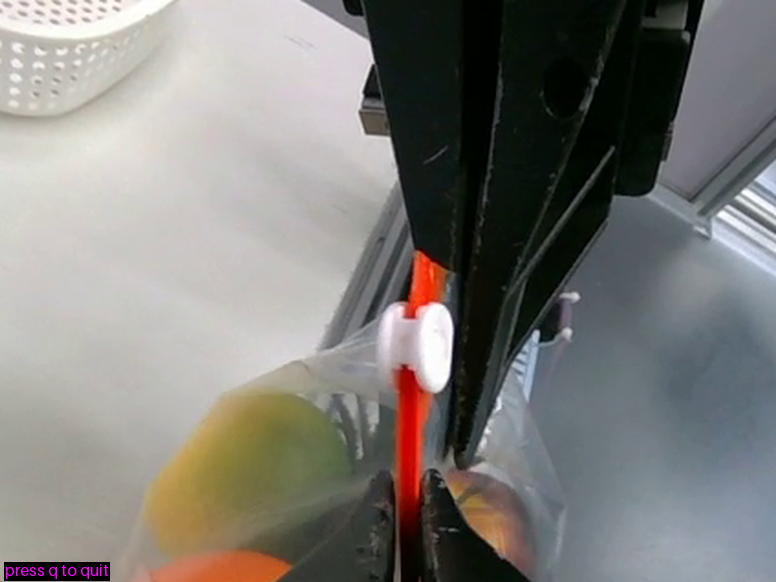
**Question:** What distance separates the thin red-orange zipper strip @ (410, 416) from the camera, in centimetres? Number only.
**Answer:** 13.8

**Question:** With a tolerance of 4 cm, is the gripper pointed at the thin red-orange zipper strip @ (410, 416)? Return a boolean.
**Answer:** True

